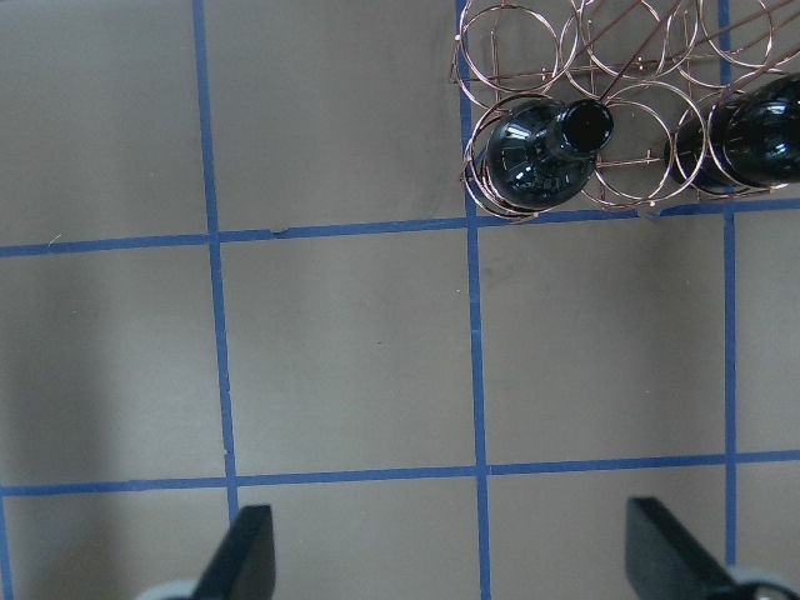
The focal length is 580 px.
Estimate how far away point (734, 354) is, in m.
0.545
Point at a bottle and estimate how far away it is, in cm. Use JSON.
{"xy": [579, 128], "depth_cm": 28.6}
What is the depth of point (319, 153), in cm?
54.0
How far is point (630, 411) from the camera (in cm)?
55.2
